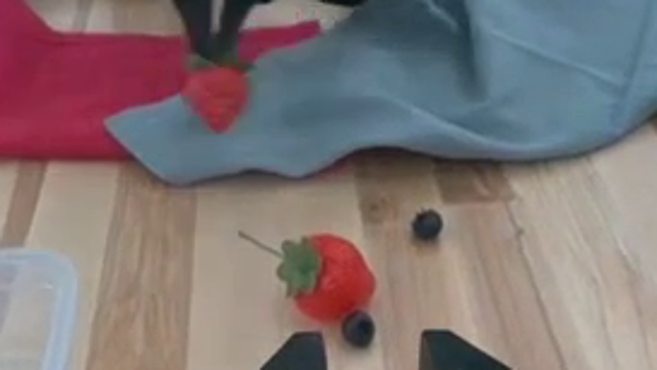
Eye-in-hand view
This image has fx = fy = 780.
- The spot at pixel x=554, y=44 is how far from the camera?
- 0.482 m
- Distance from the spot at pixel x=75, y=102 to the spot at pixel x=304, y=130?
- 0.149 m
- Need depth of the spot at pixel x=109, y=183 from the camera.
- 0.438 m
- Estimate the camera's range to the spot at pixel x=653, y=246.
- 0.388 m
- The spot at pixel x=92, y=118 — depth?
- 0.465 m
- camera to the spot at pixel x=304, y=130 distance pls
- 0.443 m
